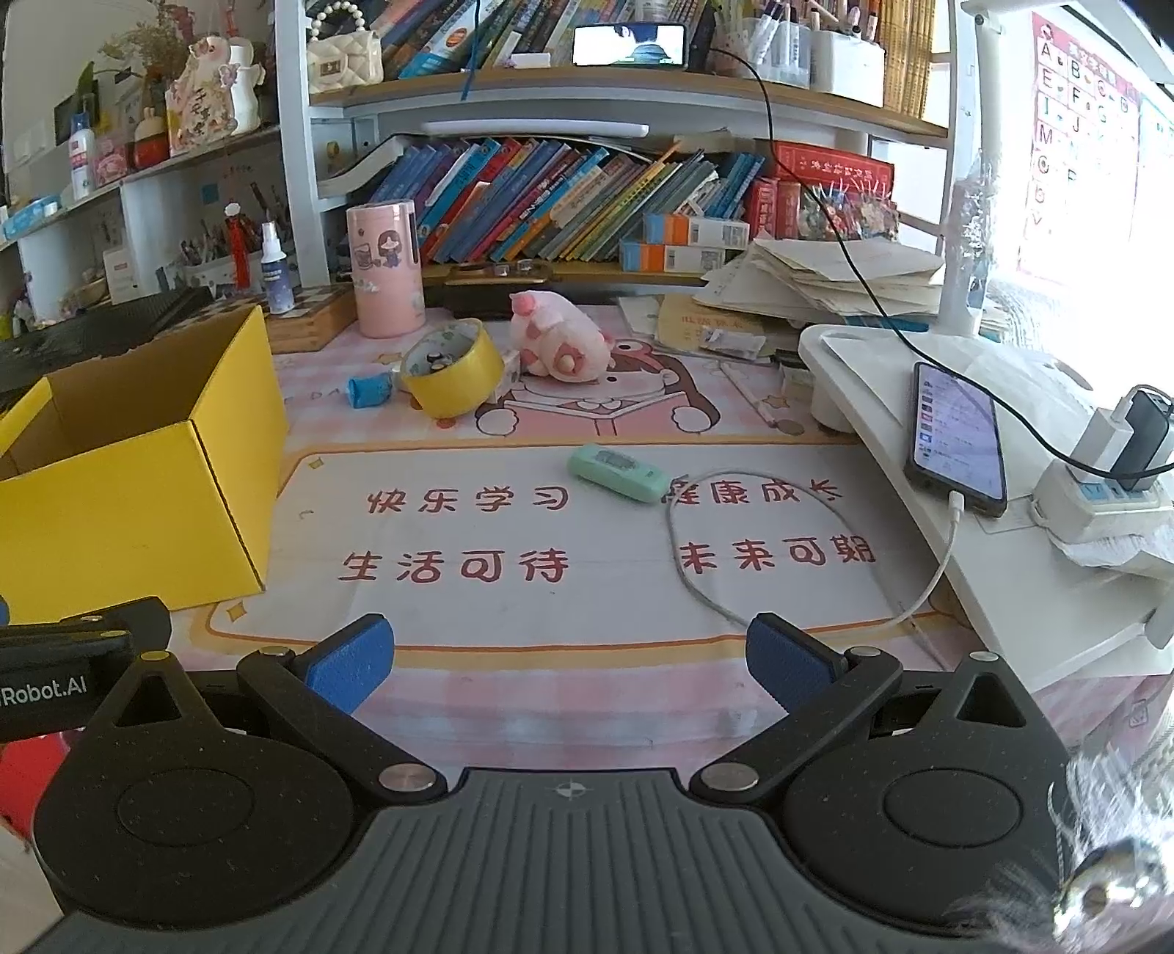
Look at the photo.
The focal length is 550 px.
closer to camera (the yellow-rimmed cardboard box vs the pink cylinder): the yellow-rimmed cardboard box
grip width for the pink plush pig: 9 cm
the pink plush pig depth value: 47 cm
